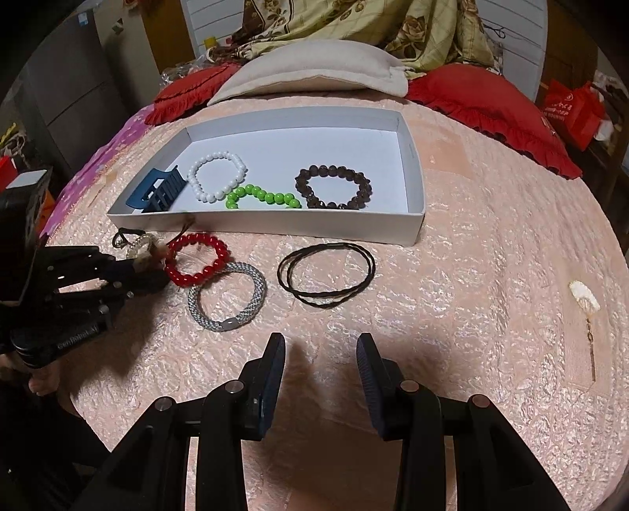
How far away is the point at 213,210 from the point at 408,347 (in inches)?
6.77

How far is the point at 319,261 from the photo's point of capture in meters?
0.175

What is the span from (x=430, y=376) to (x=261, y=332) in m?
0.109

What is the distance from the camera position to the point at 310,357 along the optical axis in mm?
140

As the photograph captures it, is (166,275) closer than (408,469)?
No

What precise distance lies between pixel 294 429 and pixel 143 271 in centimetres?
16.2

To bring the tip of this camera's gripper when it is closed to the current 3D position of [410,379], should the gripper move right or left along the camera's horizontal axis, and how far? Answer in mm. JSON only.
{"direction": "right", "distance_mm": 54}

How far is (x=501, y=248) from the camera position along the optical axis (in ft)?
0.543

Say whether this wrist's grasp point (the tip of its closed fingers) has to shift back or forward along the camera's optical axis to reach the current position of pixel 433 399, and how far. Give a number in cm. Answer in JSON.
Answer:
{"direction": "back", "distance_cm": 5.9}

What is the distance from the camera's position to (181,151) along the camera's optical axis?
0.310 meters

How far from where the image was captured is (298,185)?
212 millimetres

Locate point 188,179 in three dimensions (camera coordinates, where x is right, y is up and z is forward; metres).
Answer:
(-0.162, 0.126, 0.257)

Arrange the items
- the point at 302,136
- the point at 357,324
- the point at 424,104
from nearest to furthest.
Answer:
the point at 357,324
the point at 302,136
the point at 424,104

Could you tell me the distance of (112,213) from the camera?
213 millimetres

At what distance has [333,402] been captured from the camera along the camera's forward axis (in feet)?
0.410

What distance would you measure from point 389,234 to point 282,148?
18.5cm

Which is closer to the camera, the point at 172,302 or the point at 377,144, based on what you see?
the point at 172,302

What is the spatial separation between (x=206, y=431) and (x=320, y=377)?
0.087 m

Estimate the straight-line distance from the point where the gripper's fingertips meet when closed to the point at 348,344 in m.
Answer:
0.022

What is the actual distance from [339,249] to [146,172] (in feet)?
0.972

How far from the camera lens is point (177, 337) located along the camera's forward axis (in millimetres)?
154

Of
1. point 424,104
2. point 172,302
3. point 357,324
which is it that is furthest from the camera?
point 424,104

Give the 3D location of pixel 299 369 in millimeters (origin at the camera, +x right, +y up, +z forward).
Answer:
(-10, -53, 137)

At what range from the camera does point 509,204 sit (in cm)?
19.2

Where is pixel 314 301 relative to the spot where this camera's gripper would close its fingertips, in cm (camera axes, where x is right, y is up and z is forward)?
(-0.3, 2.2, 3.0)

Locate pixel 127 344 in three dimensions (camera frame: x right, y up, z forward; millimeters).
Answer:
(-158, -55, 152)

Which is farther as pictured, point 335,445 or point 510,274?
point 510,274
